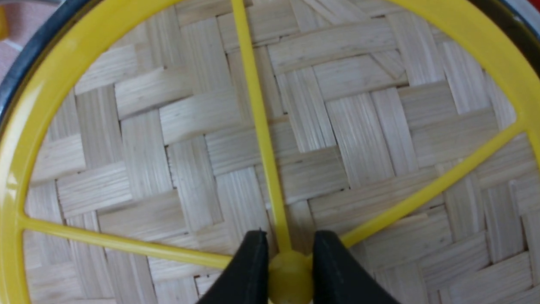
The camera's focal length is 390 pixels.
(1) Estimate, in the real 3D scene, the distance from point (362, 277) to point (226, 272). Measure in centimetres. Just the number.
Solution: 3.1
(2) How far does point (226, 272) lie from the point of view of this shot, in centimetres? Just the number.
Solution: 9.0
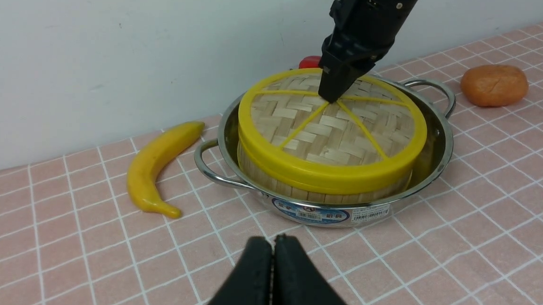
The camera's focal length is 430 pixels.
(3) Estimate, in the real 3D scene, the distance from point (175, 282) to point (530, 93). Measure in centimetres. Just the number.
Solution: 61.4
(4) How far does point (295, 79) lie from the point of view of this shot, in centimetres? Just the number.
Solution: 52.8
